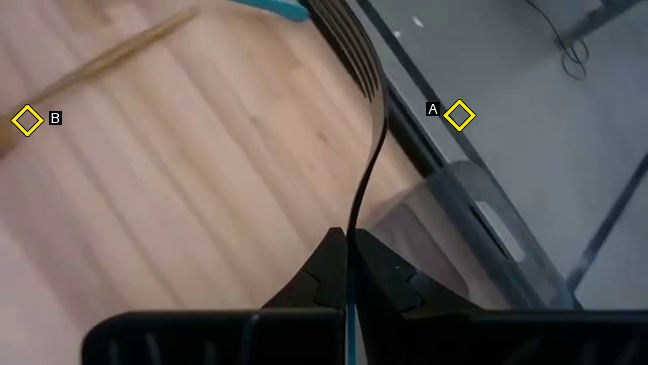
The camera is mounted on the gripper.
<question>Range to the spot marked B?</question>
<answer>Somewhere near 20.8 cm.</answer>
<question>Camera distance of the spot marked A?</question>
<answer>Around 154.8 cm.</answer>
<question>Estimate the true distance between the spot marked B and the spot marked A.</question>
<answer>Approximately 160.6 cm.</answer>
